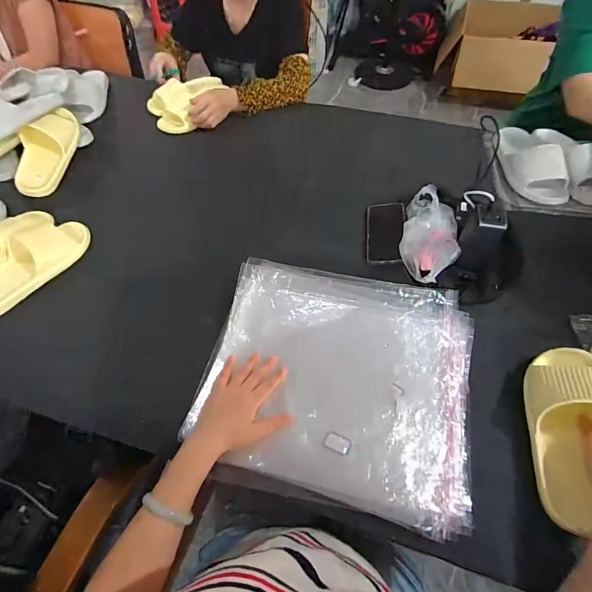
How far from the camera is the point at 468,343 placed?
585mm

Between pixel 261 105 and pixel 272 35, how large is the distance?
0.430 m

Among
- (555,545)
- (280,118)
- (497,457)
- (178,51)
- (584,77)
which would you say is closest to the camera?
(555,545)

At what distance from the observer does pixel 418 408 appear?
20.72 inches

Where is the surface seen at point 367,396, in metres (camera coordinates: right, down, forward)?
(0.112, 0.155, 0.546)

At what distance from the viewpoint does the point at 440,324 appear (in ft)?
1.942

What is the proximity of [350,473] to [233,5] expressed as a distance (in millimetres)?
1251

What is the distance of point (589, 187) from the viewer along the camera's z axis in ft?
2.540

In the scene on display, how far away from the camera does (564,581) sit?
0.431 meters

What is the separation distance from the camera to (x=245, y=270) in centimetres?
64.1

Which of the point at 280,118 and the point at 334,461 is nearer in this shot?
the point at 334,461

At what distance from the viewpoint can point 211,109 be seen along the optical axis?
36.67 inches

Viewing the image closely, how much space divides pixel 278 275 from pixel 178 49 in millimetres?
1072

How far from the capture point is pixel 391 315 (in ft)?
1.972

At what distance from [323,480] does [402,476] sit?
0.351 ft

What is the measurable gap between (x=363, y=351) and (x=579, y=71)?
88.7 cm

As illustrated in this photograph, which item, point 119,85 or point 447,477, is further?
point 119,85

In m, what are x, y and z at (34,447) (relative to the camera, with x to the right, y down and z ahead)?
(-0.592, 0.343, 0.802)

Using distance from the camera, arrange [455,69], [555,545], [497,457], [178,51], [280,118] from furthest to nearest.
[455,69] > [178,51] > [280,118] > [497,457] > [555,545]

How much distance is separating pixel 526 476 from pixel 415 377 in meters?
0.193

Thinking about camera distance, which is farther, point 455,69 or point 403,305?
point 455,69

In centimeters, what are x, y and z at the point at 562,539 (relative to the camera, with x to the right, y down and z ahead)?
(33.3, 30.3, 44.3)

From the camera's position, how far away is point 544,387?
1.729 feet
